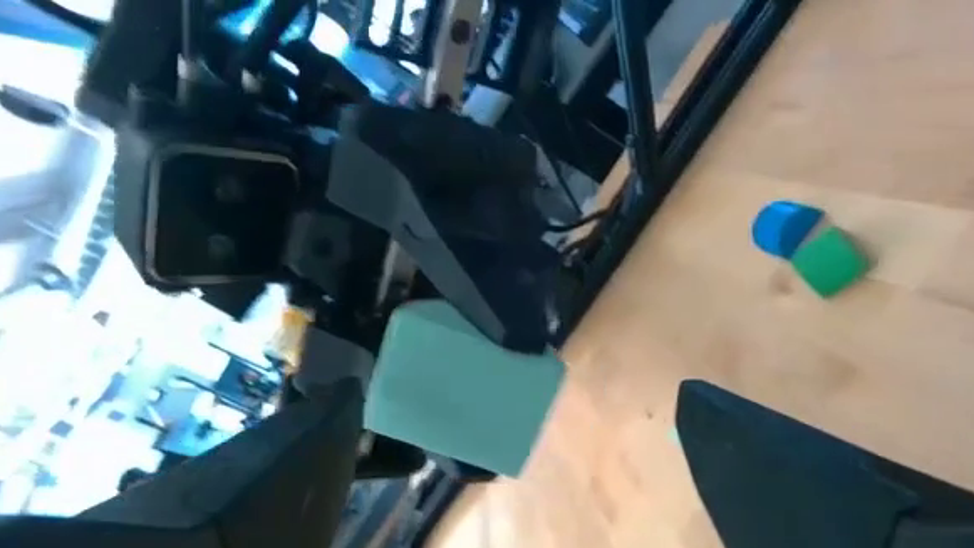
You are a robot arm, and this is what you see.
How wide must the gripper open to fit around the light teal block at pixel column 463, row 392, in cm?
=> The real-world width of the light teal block at pixel column 463, row 392 is close to 3.6 cm.
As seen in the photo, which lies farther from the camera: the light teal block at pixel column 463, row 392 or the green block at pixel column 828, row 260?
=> Of the two, the light teal block at pixel column 463, row 392 and the green block at pixel column 828, row 260, the farther is the green block.
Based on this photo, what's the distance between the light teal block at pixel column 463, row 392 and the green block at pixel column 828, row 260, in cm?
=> Measured point to point, the light teal block at pixel column 463, row 392 and the green block at pixel column 828, row 260 are 28.8 cm apart.
